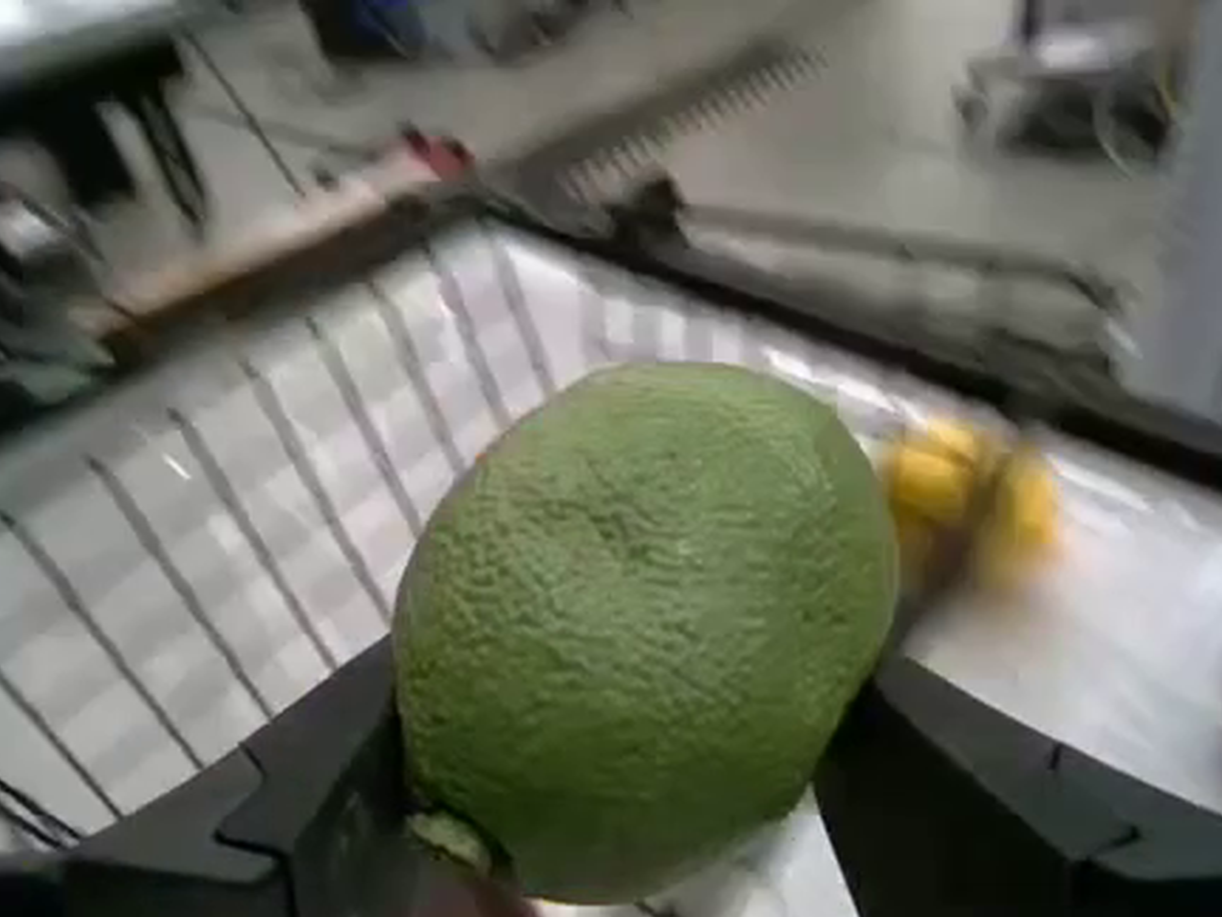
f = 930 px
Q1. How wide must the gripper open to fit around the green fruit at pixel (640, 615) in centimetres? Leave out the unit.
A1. 4.5

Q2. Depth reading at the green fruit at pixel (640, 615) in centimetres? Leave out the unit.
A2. 8.5

